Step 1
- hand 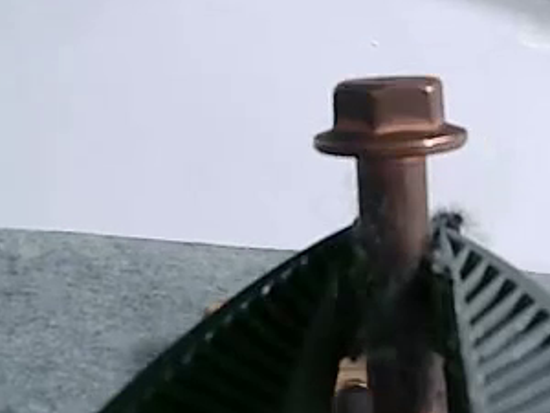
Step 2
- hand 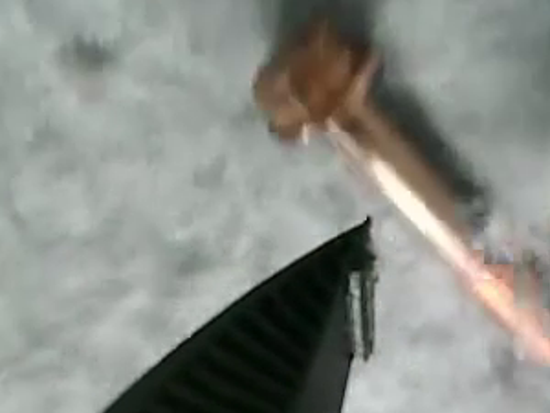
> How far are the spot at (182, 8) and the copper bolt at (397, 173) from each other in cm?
approx. 4.3 centimetres
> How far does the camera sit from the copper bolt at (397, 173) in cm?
approx. 13.3 centimetres
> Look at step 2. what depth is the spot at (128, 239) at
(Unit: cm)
approx. 15.2 centimetres
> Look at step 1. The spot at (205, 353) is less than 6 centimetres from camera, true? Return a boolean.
false
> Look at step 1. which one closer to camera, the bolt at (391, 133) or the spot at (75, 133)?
the bolt at (391, 133)
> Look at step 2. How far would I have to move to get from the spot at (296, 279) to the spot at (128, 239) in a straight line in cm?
approx. 4.2 centimetres
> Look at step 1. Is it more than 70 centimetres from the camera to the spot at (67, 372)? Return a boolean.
false
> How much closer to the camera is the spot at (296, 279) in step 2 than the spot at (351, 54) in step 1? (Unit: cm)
40.9 centimetres
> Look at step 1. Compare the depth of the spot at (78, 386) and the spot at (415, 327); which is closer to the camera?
the spot at (415, 327)
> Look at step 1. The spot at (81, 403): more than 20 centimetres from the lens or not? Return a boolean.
true
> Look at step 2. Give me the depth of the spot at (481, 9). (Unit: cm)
approx. 12.2 centimetres
